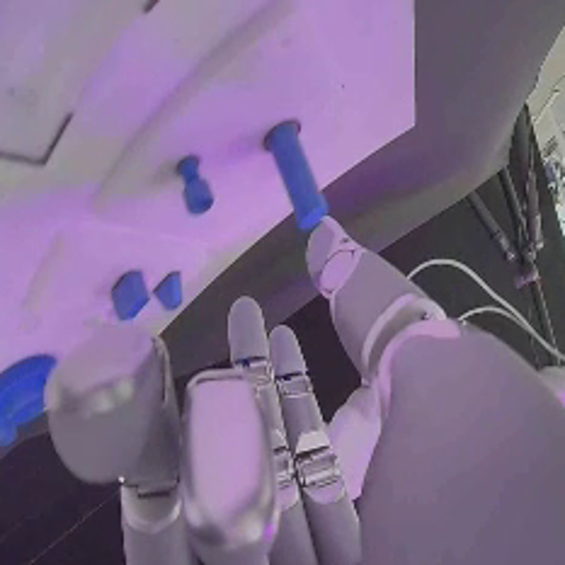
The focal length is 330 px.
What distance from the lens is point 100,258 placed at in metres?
0.18

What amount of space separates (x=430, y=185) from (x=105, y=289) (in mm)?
399

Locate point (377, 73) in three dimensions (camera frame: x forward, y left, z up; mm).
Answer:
(175, -47, 98)

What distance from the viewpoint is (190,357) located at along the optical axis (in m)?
0.54

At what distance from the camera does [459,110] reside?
0.26 meters

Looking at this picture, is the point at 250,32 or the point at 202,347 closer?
the point at 250,32

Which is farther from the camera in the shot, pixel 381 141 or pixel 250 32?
pixel 381 141

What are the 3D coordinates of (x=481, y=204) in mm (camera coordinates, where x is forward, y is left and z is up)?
(603, -400, 151)

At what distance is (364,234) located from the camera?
1.597 feet

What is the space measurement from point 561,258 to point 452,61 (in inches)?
53.45

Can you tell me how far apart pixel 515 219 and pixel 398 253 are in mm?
274

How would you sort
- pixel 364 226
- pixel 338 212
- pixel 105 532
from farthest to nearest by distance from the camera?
pixel 105 532, pixel 364 226, pixel 338 212

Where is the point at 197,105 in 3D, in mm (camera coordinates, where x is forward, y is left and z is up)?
(135, 37, 59)

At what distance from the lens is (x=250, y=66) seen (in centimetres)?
13.3

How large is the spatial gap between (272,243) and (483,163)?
361mm

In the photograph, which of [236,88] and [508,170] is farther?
[508,170]

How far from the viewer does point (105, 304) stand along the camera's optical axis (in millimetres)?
214

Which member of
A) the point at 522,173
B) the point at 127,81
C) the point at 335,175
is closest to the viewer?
the point at 127,81

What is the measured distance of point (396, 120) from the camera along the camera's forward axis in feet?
0.76

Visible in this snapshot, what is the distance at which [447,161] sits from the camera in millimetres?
367

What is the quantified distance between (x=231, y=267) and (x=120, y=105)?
0.21 meters

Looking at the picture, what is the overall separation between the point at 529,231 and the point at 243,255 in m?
0.59

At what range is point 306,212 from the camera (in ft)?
0.53
